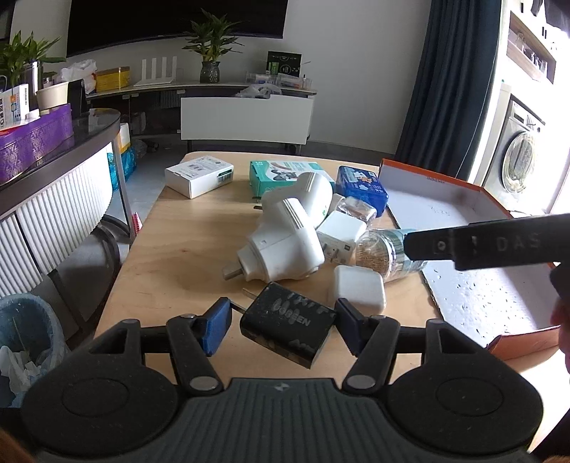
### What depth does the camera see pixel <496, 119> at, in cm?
114.5 cm.

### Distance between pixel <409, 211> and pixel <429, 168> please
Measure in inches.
46.6 in.

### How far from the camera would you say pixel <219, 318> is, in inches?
4.6 in.

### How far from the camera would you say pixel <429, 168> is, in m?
1.287 m.

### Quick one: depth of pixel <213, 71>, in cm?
110.8 cm.

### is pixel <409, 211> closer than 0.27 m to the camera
No.

